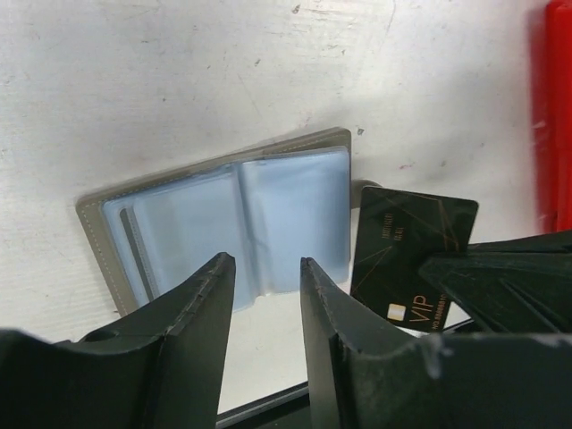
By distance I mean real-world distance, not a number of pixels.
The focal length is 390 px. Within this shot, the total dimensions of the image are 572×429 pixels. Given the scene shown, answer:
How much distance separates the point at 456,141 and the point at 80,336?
0.968 ft

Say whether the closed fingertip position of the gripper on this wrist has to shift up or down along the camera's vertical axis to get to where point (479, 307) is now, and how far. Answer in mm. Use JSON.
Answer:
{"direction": "down", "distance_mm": 28}

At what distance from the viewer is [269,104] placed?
21.6 centimetres

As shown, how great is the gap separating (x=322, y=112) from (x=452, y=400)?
0.719 feet

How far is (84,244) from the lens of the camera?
0.650ft

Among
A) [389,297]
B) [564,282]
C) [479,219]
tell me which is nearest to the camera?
[564,282]

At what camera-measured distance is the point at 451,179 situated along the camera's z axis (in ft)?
1.056

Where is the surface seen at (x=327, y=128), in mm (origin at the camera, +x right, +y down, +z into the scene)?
(26, -53, 241)

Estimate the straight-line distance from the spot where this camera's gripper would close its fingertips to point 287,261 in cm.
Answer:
10.0

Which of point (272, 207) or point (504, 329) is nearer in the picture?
point (504, 329)

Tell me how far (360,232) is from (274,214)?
0.052 metres

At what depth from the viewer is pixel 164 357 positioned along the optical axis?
2.58 inches

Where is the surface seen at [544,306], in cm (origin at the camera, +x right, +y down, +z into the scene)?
(12.0, 4.2, 17.9)

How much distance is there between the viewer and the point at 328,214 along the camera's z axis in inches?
9.32

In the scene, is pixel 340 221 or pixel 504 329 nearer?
pixel 504 329

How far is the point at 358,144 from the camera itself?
259 mm

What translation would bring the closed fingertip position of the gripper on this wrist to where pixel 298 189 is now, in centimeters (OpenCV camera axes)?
(1.5, -3.4, 7.7)

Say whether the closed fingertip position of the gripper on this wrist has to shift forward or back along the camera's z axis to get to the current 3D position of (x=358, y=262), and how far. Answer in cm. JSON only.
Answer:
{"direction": "forward", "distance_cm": 6.9}

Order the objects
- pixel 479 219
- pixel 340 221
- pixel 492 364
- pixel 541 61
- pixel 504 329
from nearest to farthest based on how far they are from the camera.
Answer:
pixel 492 364 < pixel 504 329 < pixel 340 221 < pixel 541 61 < pixel 479 219

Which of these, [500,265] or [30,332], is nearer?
[500,265]

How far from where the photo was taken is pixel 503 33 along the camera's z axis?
0.281 m

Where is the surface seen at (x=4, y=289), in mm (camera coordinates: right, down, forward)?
(-140, 37, 187)

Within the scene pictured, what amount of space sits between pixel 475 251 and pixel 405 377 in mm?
174

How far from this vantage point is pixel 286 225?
236 mm

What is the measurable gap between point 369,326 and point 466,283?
0.431 feet

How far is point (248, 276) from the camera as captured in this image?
0.247 meters

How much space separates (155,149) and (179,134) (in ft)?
0.046
